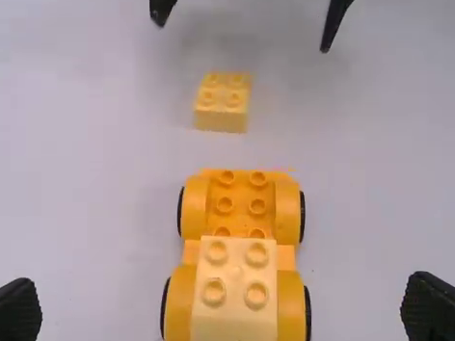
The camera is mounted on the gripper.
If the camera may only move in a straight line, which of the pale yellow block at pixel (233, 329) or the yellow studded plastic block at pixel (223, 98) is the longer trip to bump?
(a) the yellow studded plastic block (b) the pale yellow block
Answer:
(a) the yellow studded plastic block
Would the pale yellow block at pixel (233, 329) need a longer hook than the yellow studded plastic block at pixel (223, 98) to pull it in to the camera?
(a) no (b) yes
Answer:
(a) no
